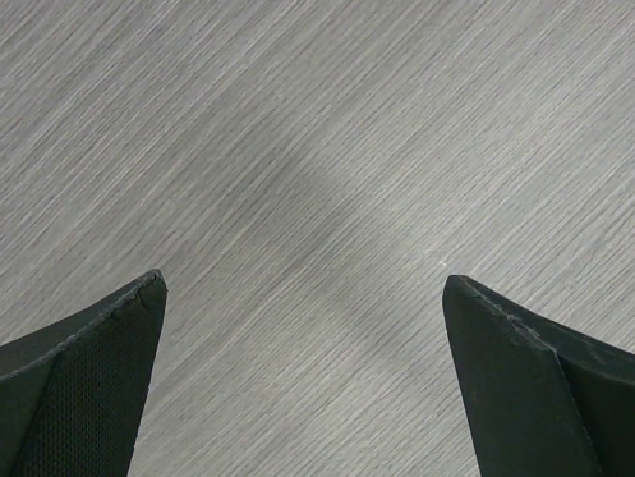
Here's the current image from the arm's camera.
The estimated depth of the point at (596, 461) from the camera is seven centimetres.
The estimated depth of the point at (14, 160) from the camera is twenty-seven centimetres.
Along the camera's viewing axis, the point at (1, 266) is twenty-eight centimetres out.
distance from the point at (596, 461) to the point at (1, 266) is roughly thirty centimetres
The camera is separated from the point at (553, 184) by twenty-six centimetres.
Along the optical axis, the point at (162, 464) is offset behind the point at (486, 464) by sixteen centimetres.
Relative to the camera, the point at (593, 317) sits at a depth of twenty-seven centimetres.
